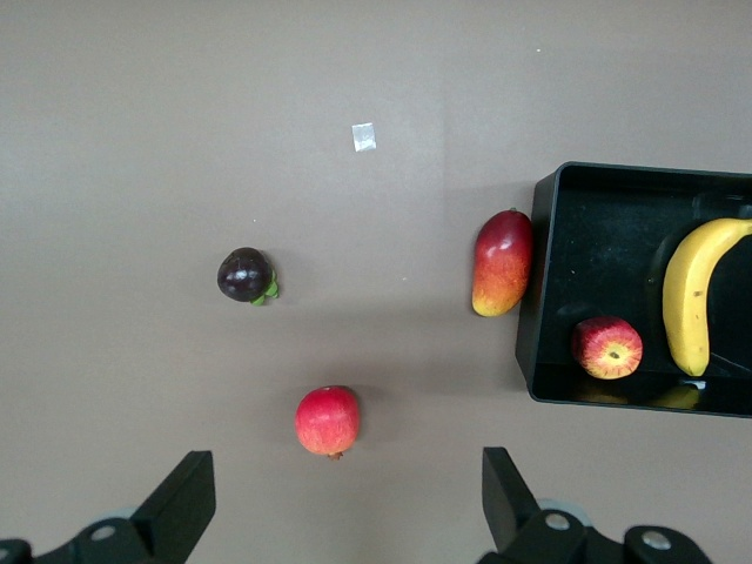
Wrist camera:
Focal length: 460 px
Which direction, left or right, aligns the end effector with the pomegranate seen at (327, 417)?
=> Left.
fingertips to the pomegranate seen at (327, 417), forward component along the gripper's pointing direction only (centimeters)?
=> 34.8 centimeters.
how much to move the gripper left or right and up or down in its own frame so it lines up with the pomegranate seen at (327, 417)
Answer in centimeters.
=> Left: 5.0 centimeters / down: 11.8 centimeters.
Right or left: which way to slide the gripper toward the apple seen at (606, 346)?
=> Right.
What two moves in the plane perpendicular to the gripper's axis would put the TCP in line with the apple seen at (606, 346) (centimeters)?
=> Right: 25.6 centimeters / down: 3.0 centimeters.
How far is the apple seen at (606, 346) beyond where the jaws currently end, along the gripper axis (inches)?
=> 12.9 inches.
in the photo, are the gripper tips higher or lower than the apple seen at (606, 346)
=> Lower.
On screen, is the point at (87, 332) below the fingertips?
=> No.
